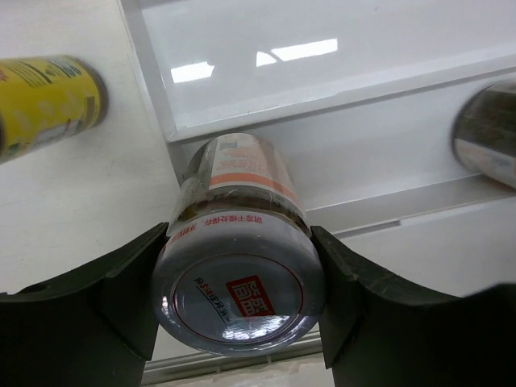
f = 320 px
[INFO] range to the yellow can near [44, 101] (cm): 13.6
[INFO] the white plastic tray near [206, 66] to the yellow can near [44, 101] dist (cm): 9.2
